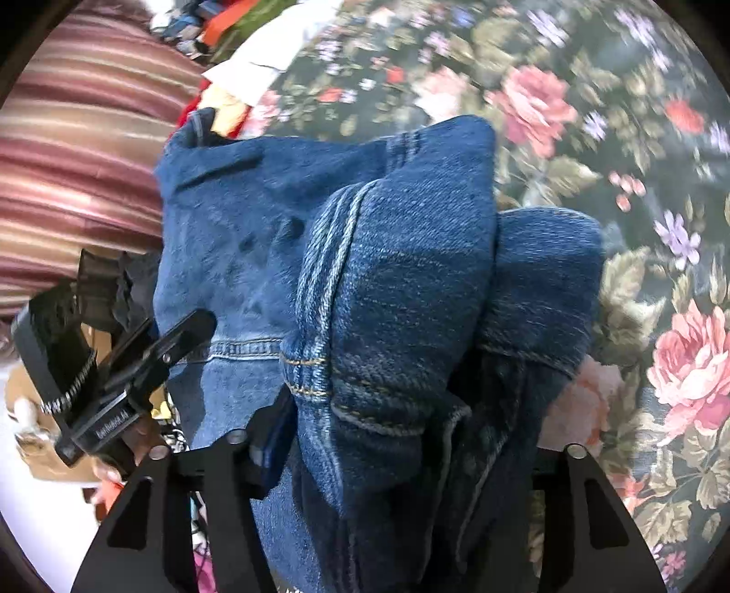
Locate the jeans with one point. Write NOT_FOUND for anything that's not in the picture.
column 402, row 292
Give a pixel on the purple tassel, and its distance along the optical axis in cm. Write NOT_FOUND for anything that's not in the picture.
NOT_FOUND
